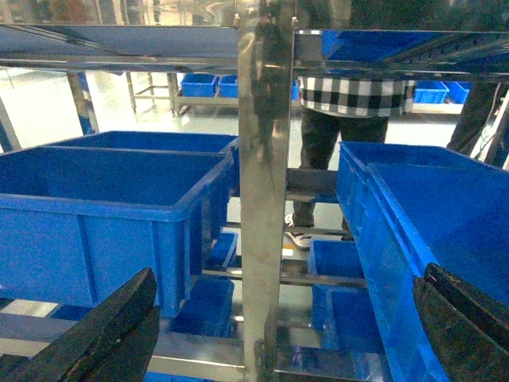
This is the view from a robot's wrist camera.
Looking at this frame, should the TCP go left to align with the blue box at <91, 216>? yep
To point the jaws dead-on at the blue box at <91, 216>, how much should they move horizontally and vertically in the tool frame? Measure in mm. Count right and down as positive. [-221, 153]
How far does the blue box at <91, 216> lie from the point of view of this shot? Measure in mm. 402
